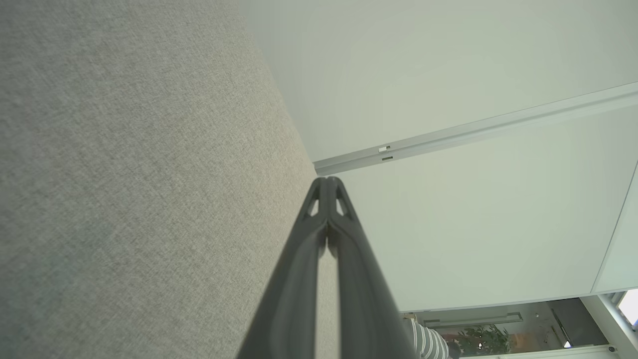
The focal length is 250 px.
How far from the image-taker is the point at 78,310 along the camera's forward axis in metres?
0.10

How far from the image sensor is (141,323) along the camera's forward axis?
12.2cm

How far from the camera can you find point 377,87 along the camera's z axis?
0.61 metres

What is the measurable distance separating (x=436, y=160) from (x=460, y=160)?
64 millimetres

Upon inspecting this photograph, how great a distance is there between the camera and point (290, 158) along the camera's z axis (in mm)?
332

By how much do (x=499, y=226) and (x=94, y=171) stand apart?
3.264 ft

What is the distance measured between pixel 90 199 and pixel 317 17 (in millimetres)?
574

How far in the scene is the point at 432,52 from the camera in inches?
21.19

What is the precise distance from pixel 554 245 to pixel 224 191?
1076mm

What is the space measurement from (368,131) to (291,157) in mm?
404

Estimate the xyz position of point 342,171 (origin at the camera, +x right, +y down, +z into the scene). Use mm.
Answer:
(72, -10, 798)

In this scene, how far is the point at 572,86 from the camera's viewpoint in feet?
1.70

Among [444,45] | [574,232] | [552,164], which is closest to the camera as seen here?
[444,45]

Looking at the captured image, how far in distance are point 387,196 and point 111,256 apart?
780mm

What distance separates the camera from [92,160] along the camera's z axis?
0.380 feet

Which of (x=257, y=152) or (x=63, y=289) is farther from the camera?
(x=257, y=152)

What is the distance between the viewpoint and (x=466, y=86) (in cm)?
56.6

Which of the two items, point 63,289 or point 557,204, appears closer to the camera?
point 63,289

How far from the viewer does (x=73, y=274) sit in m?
0.10

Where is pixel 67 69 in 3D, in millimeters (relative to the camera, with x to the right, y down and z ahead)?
(-125, -52, 112)

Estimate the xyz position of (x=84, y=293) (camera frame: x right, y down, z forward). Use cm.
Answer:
(-10.6, 5.3, 10.4)

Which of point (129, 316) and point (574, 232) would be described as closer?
point (129, 316)

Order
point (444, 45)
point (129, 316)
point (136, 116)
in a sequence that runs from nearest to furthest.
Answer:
1. point (129, 316)
2. point (136, 116)
3. point (444, 45)
